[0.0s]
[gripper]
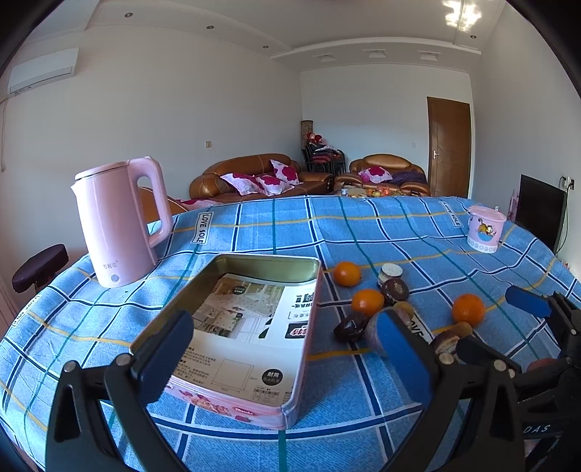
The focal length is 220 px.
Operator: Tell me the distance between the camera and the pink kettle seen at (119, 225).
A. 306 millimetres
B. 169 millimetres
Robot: A. 306 millimetres
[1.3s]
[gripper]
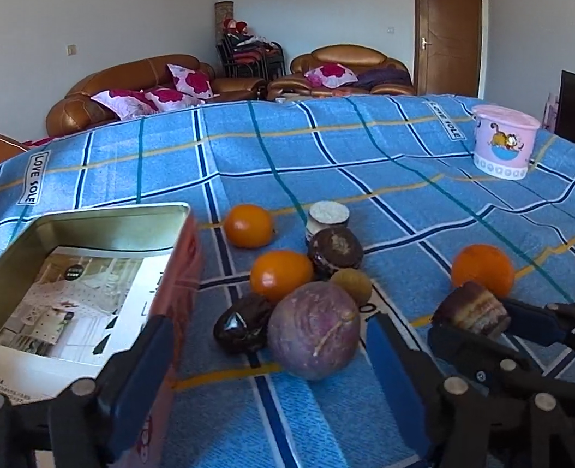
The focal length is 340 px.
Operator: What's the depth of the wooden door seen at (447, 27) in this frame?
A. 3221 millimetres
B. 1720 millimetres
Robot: A. 3221 millimetres
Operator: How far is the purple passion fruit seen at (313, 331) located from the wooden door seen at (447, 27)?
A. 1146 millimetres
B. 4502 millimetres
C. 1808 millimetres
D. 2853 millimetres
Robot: B. 4502 millimetres
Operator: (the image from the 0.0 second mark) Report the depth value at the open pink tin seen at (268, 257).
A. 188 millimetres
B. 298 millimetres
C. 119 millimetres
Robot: B. 298 millimetres
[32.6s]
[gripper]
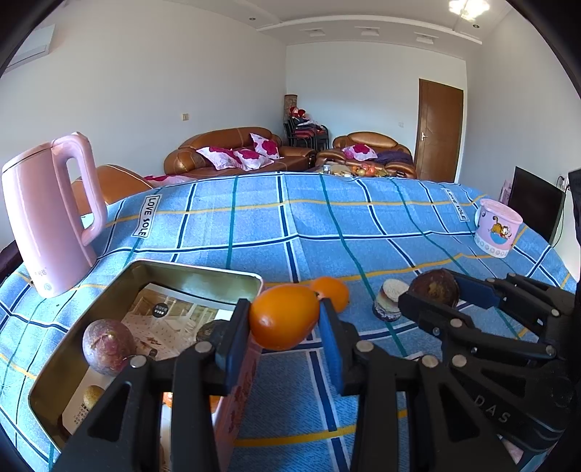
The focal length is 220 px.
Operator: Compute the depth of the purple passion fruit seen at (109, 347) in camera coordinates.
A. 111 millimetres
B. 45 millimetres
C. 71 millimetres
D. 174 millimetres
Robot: A. 111 millimetres
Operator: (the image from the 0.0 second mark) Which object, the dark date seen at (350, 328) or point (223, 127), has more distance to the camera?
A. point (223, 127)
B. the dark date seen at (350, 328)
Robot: A. point (223, 127)
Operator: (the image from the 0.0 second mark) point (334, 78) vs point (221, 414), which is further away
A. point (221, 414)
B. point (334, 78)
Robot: B. point (334, 78)
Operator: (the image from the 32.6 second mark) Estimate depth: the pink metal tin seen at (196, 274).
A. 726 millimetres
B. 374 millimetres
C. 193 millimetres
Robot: C. 193 millimetres
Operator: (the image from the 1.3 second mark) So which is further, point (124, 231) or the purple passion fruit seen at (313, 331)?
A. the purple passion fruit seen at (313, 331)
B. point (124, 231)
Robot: B. point (124, 231)
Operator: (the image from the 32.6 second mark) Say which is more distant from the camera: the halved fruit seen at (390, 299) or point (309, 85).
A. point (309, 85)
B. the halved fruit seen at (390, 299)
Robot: A. point (309, 85)
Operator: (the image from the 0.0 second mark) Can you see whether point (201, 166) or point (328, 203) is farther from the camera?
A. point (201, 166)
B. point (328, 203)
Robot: A. point (201, 166)
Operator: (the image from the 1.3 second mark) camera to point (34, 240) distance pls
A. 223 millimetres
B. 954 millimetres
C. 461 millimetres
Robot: A. 223 millimetres
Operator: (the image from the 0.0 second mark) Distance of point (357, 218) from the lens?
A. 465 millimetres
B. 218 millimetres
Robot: A. 465 millimetres
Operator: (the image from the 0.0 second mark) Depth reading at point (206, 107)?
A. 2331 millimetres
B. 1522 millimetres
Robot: A. 2331 millimetres
